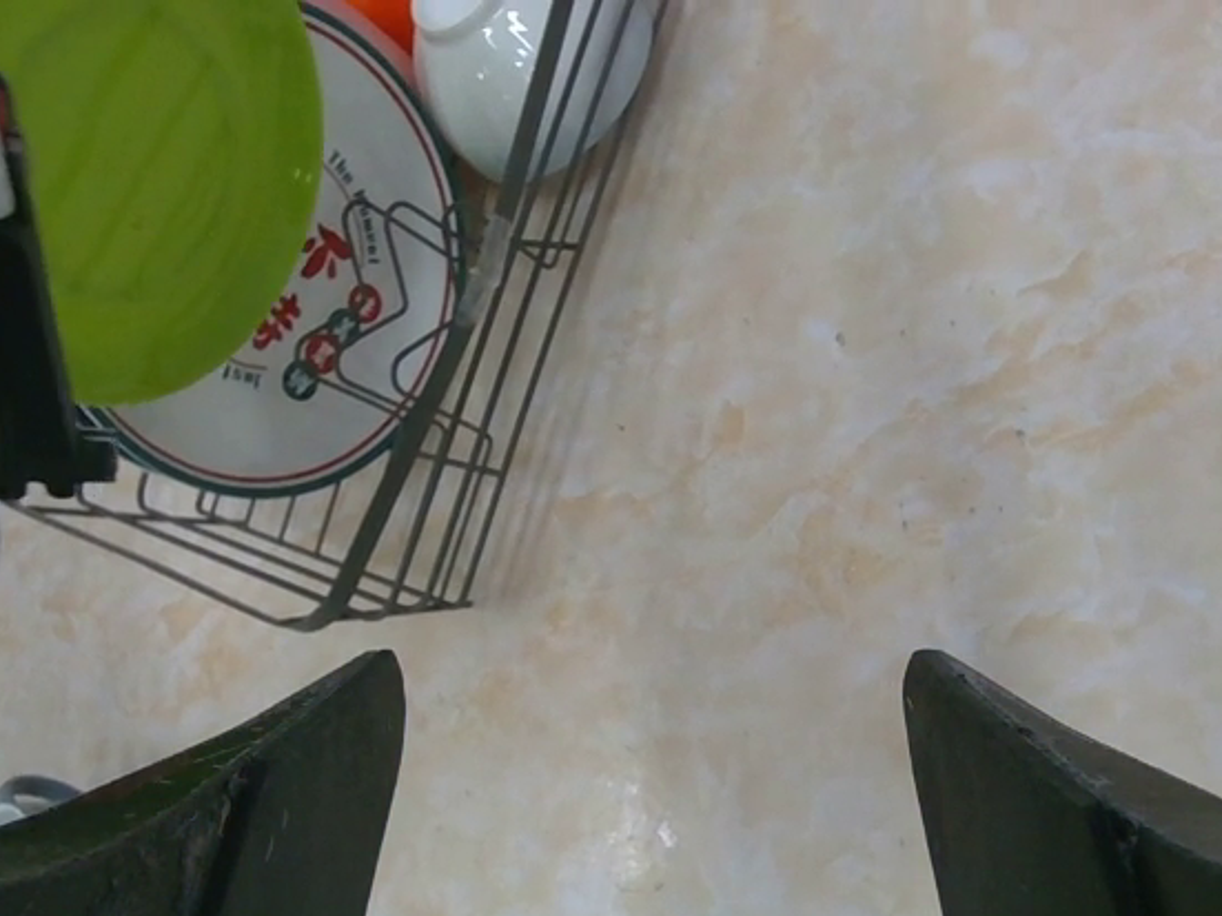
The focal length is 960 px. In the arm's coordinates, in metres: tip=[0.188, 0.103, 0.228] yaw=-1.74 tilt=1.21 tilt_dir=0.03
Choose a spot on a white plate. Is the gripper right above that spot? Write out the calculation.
White plate: pixel (276, 426)
Spot straight below the gripper: (961, 759)
Gap right in the image ≈ -0.264 m
Gap up in the image ≈ 0.146 m
Image right, in the arm's axes = (cos(yaw), sin(yaw)) = (cos(-1.74), sin(-1.74)) = (-0.168, -0.986)
Image up, in the arm's axes = (-sin(yaw), cos(yaw)) = (0.986, -0.168)
Move = gap right × image right + gap up × image up = -0.264 × (-0.168, -0.986) + 0.146 × (0.986, -0.168) = (0.188, 0.236) m
New position = tip + move = (0.188, 0.103) + (0.188, 0.236) = (0.376, 0.339) m
Length of the move = √(0.188² + 0.236²) = 0.302 m
Lined up (within 0.02 m)? 0.302 ≥ 0.02, so no
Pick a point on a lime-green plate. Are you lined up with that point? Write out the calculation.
Lime-green plate: pixel (165, 87)
Spot straight below the gripper: (961, 759)
Gap right in the image ≈ -0.178 m
Gap up in the image ≈ 0.193 m
Image right, in the arm's axes = (cos(yaw), sin(yaw)) = (cos(-1.74), sin(-1.74)) = (-0.168, -0.986)
Image up, in the arm's axes = (-sin(yaw), cos(yaw)) = (0.986, -0.168)
Move = gap right × image right + gap up × image up = -0.178 × (-0.168, -0.986) + 0.193 × (0.986, -0.168) = (0.220, 0.143) m
New position = tip + move = (0.188, 0.103) + (0.220, 0.143) = (0.408, 0.246) m
Length of the move = √(0.220² + 0.143²) = 0.262 m
Lined up (within 0.02 m)? 0.262 ≥ 0.02, so no
